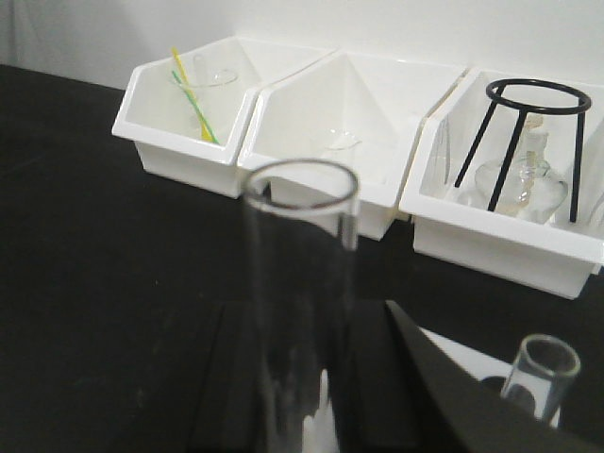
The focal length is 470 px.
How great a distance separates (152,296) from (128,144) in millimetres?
303

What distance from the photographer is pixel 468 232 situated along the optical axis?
1.222 feet

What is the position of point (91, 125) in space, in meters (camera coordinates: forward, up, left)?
(0.656, 0.119, 0.292)

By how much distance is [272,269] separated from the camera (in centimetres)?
8.7

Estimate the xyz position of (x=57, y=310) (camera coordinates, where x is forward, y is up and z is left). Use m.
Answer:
(0.351, -0.073, 0.181)

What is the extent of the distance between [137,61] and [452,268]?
595 millimetres

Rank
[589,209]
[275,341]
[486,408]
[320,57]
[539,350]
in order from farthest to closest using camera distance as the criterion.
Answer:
[320,57], [589,209], [539,350], [275,341], [486,408]

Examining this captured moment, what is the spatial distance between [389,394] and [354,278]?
313 mm

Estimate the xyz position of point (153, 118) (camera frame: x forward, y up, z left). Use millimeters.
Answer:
(518, 103, 163)

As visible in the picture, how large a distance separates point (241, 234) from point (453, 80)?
0.883ft

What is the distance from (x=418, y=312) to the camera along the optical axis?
0.351 m

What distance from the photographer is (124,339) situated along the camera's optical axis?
327mm

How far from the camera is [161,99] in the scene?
0.522 metres

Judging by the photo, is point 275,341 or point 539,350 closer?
point 275,341

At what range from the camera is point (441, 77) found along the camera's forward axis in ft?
1.730

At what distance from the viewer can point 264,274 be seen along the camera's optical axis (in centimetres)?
8.9

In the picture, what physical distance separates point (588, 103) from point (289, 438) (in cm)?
38.8

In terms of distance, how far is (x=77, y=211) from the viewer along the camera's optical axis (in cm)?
46.4

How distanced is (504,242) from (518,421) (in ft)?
1.056

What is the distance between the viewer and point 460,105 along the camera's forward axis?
0.438 m

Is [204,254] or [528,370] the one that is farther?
[204,254]

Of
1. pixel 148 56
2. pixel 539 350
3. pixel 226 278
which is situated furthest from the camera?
pixel 148 56

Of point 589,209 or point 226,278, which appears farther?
point 589,209
